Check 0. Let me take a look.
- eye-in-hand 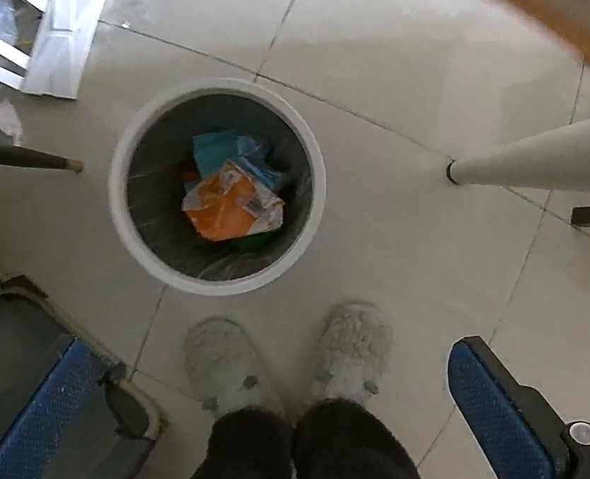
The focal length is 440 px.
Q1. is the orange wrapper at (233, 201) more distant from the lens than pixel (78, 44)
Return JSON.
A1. {"estimate": false}

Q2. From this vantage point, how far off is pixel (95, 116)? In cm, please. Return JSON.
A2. {"estimate_cm": 69.3}

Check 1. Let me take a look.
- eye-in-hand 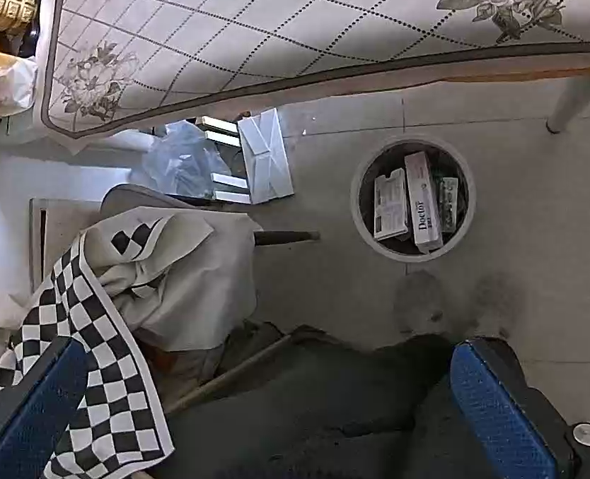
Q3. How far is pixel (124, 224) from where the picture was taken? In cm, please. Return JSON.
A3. {"estimate_cm": 82.3}

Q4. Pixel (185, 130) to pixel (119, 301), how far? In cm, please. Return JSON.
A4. {"estimate_cm": 51.4}

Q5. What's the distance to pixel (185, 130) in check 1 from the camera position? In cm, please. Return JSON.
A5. {"estimate_cm": 109.8}

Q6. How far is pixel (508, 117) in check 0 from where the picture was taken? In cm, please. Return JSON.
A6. {"estimate_cm": 69.1}

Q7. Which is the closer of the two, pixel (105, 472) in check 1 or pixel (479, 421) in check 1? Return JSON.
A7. {"estimate": "pixel (479, 421) in check 1"}

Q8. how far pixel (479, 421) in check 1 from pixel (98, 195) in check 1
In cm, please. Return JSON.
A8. {"estimate_cm": 112.5}

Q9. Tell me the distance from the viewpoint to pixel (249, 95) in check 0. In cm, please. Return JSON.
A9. {"estimate_cm": 46.0}

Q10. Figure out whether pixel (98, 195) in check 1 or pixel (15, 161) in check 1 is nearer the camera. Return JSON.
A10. {"estimate": "pixel (15, 161) in check 1"}

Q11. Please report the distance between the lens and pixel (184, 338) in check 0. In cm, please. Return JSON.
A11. {"estimate_cm": 73.2}

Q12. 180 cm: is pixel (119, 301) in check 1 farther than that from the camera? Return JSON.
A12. {"estimate": false}

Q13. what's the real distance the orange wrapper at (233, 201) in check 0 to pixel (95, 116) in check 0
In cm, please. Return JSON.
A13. {"estimate_cm": 34.9}

